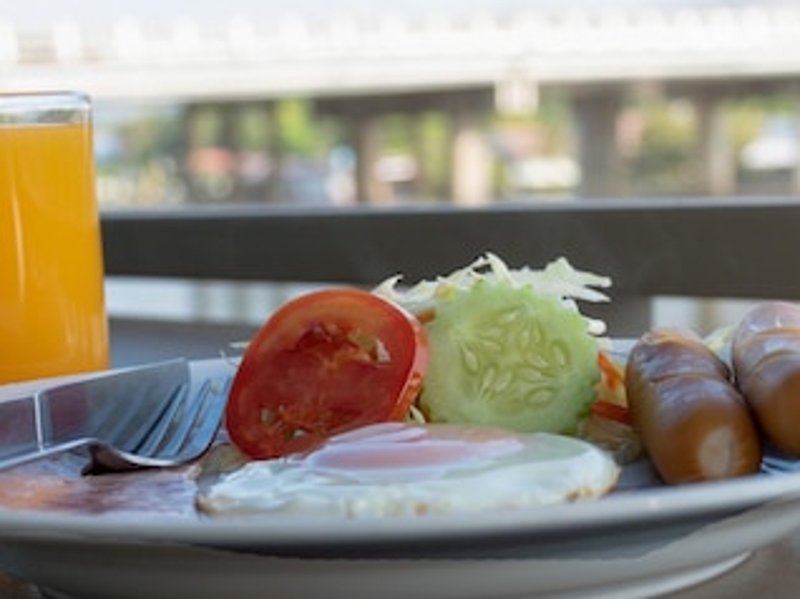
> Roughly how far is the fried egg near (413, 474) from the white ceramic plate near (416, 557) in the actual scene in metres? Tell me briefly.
About 0.04 m, straight-line.
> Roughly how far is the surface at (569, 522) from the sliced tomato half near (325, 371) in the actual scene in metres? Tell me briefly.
About 0.18 m, straight-line.
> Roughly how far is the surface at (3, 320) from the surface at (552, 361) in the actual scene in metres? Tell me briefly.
About 0.18 m, straight-line.
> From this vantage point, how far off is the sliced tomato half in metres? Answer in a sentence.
That's 0.62 m.
